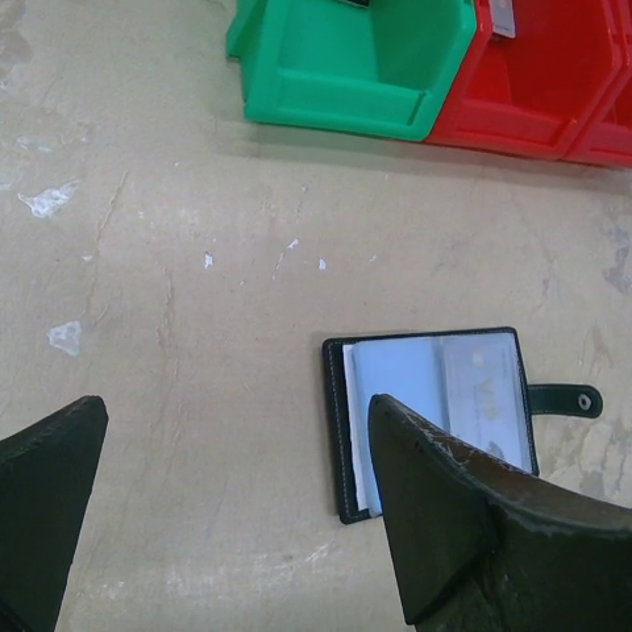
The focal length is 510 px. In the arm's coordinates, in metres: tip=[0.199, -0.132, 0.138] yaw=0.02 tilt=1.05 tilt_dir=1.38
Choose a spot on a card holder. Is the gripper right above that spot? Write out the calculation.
Card holder: at (570, 400)
Going straight down, the gripper lands at: (159, 411)
Offset right in the picture ≈ 0.265 m
Offset up in the picture ≈ 0.007 m
Picture right, in the arm's axes = (cos(yaw), sin(yaw)) = (cos(0.02), sin(0.02)) = (1.000, 0.020)
Picture up, in the arm's axes = (-sin(yaw), cos(yaw)) = (-0.020, 1.000)
Move = offset right * picture right + offset up * picture up = 0.265 * (1.000, 0.020) + 0.007 * (-0.020, 1.000) = (0.265, 0.012) m
Goal = tip + move = (0.199, -0.132) + (0.265, 0.012) = (0.464, -0.120) m
Length of the move = sqrt(0.265^2 + 0.012^2) = 0.265 m
Lined up (within 0.02 m)? 0.265 >= 0.02, so no
